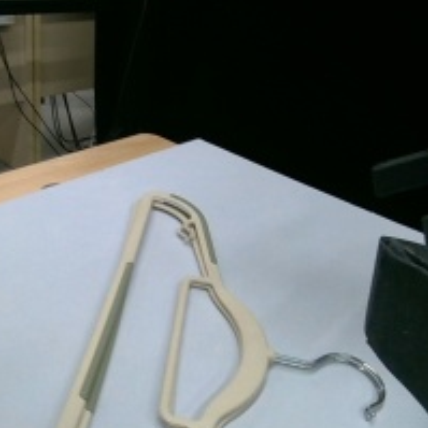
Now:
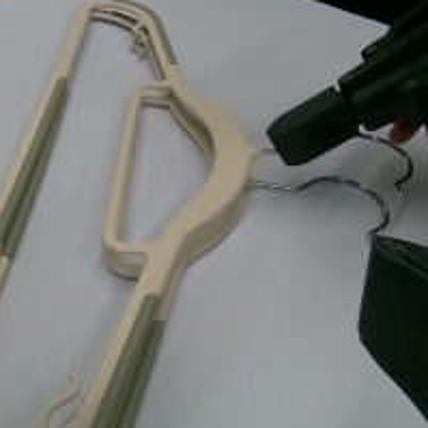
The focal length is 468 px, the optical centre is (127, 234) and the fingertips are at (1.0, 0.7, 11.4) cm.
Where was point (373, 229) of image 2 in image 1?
[369, 405]
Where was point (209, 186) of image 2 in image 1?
[240, 369]
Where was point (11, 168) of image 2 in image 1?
[92, 337]
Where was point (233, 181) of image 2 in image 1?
[257, 375]
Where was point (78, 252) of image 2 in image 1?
[141, 410]
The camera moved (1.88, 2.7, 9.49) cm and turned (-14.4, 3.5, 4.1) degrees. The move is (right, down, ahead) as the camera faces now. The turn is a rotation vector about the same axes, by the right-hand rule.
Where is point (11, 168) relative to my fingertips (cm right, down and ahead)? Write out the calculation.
In image 1: (92, 337)
Lens distortion: small
Corrected for the turn = (92, 337) rotated by (14.4, -3.5, -4.1) degrees = (67, 221)
Shift in x = 67 - 11 = 56 px
Pixels from centre = 67 - 127 = -60 px
Depth = (focal length * move right - pixels from centre * move ahead) / shift = (468 * 1.88 - (-60) * 9.49) / 56 = (879.84 - (-569.4)) / 56 = 1449.24 / 56 = 25.9 cm
Right of the camera = (x - centre x) * depth / focal length = (11 - 127) * 25.9 / 468 = -6.4 cm
Down from the camera = (y - centre y) * depth / focal length = (168 - 234) * 25.9 / 468 = -3.7 cm
From the fingertips = (right, down, depth) - fingertips = (-6.4, -3.7, 25.9) - (1.0, 0.7, 11.4) = (-7.4, -4.4, 14.5) cm
Between the fingers? no
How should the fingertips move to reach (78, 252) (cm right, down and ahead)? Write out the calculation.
In image 1: (141, 410)
Lens distortion: small
Corrected for the turn = (141, 410) rotated by (14.4, -3.5, -4.1) degrees = (120, 285)
Shift in x = 120 - 78 = 42 px
Pixels from centre = 120 - 127 = -7 px
Depth = (focal length * move right - pixels from centre * move ahead) / shift = (468 * 1.88 - (-7) * 9.49) / 42 = (879.84 - (-66.43)) / 42 = 946.27 / 42 = 22.5 cm
Right of the camera = (x - centre x) * depth / focal length = (78 - 127) * 22.5 / 468 = -2.4 cm
Down from the camera = (y - centre y) * depth / focal length = (252 - 234) * 22.5 / 468 = 0.9 cm
From the fingertips = (right, down, depth) - fingertips = (-2.4, 0.9, 22.5) - (1.0, 0.7, 11.4) = (-3.4, 0.2, 11.1) cm
Between the fingers? no
